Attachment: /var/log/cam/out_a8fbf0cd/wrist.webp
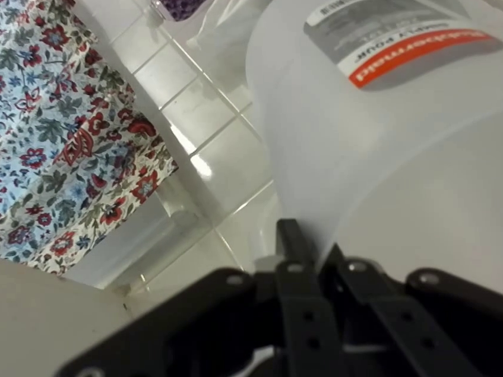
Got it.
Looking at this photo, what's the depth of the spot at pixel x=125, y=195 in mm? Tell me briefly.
Roughly 546 millimeters.
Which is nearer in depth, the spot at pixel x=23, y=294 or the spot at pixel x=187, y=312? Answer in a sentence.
The spot at pixel x=187, y=312 is in front.
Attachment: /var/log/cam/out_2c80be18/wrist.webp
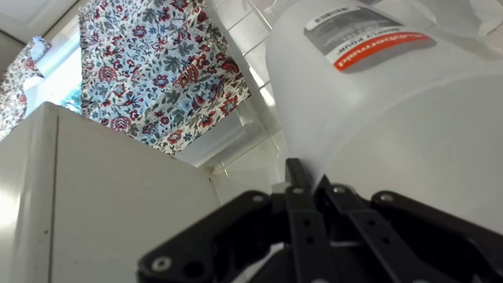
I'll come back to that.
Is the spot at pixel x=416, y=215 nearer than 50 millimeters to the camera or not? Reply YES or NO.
NO
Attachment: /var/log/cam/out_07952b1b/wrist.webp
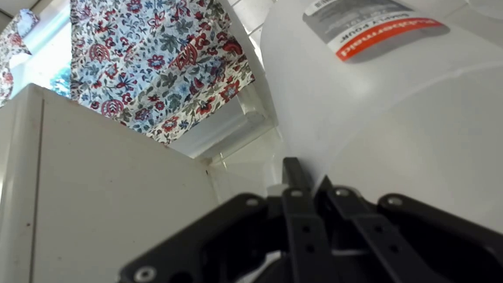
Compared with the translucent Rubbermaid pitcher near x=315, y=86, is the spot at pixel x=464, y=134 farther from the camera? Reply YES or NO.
YES
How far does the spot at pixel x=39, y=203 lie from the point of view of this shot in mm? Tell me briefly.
About 269 millimeters from the camera.
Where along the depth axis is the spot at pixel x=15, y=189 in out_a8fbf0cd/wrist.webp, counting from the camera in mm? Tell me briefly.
658 millimeters or so.
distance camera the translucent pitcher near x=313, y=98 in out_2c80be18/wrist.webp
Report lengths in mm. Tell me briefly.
158 millimeters or so.
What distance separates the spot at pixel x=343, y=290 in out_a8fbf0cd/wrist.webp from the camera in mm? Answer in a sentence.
The depth is 123 millimeters.
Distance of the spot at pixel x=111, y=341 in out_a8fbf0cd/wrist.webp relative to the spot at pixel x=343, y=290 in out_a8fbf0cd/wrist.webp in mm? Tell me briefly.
Approximately 64 millimeters.
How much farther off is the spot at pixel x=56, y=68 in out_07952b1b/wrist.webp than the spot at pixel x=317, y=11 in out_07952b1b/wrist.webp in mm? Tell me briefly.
1248 millimeters more distance.
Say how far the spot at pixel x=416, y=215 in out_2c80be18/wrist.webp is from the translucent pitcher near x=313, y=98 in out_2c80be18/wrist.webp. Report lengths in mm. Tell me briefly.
Roughly 77 millimeters in a straight line.
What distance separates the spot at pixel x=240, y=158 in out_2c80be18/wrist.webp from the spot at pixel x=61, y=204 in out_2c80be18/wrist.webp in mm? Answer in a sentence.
It's about 344 millimeters.
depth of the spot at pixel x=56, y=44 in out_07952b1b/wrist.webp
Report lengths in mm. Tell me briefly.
Depth: 1428 millimeters.
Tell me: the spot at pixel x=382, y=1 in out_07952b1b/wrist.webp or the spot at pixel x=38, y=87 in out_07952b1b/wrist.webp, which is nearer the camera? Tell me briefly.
The spot at pixel x=382, y=1 in out_07952b1b/wrist.webp, it seems.
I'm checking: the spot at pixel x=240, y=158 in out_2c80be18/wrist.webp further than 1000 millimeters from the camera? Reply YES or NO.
NO
